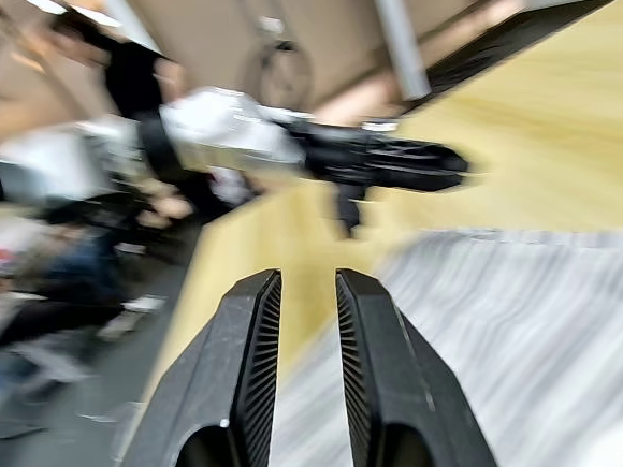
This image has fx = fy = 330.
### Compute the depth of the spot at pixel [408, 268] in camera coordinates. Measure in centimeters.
31.6 centimeters.

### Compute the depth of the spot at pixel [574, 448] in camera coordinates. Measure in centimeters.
15.3 centimeters.

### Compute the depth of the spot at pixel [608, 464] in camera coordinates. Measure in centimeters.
14.2 centimeters.

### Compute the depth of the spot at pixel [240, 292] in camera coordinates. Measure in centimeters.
7.7 centimeters.

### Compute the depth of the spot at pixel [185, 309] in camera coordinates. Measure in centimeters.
47.0 centimeters.

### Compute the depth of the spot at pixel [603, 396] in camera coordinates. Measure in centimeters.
16.5 centimeters.

